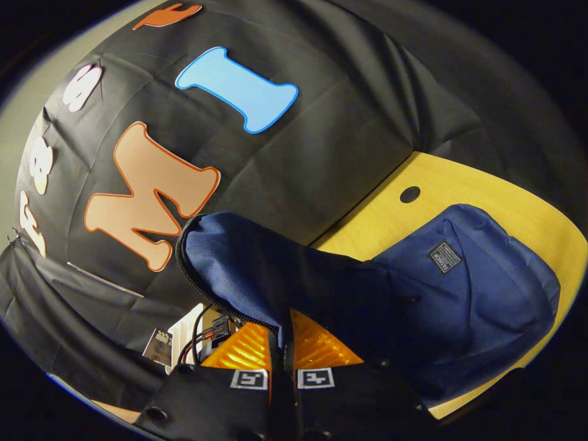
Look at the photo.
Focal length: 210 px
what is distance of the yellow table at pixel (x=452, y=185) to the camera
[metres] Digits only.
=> 0.381
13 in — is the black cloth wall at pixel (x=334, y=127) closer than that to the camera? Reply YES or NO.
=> NO
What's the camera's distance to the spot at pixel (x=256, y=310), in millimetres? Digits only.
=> 104
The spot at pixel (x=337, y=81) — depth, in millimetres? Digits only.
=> 407
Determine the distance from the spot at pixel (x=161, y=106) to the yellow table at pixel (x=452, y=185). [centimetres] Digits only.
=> 75.8
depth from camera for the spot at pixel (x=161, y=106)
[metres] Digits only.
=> 0.382
